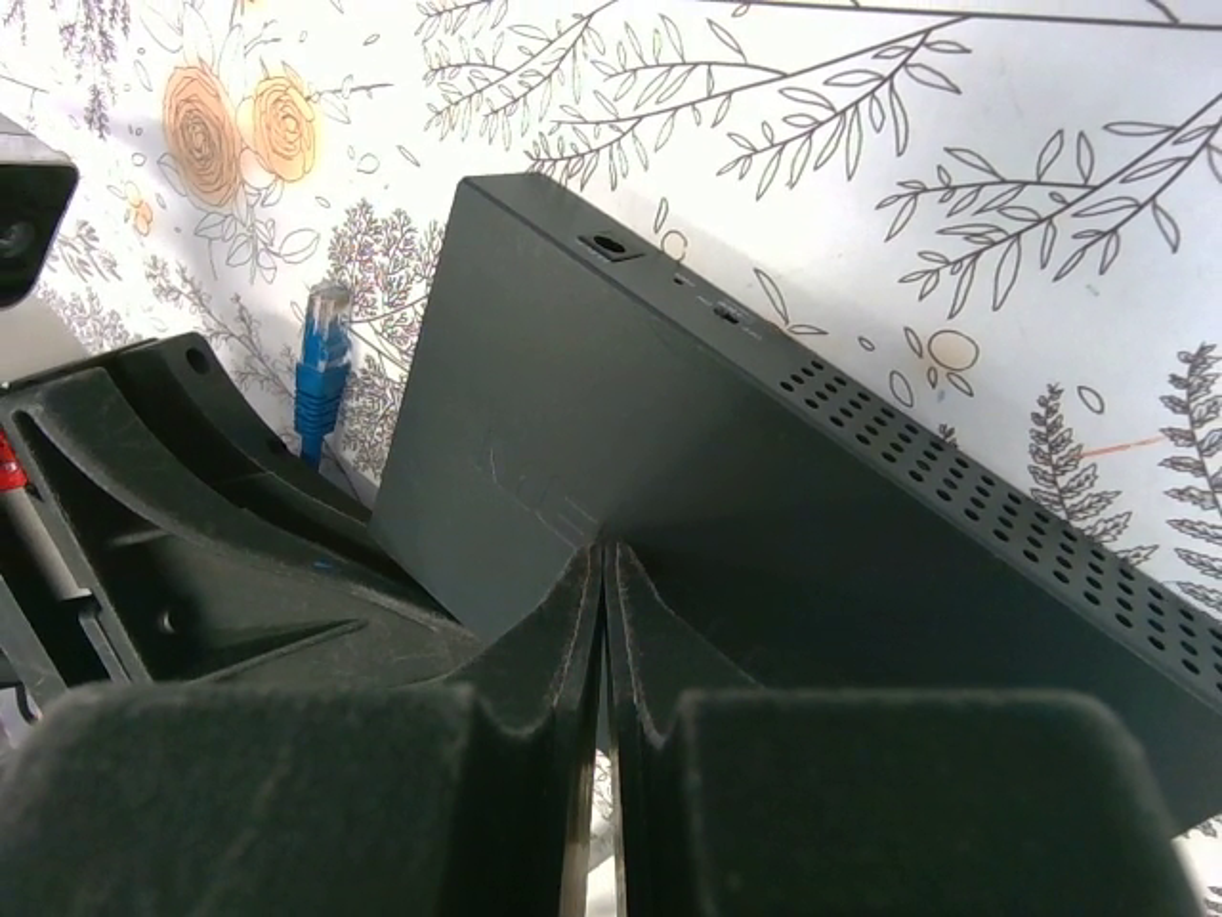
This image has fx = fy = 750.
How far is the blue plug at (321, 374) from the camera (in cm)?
21.4
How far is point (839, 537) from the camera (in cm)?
12.3
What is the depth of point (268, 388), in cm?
24.6
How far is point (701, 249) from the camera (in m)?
0.15
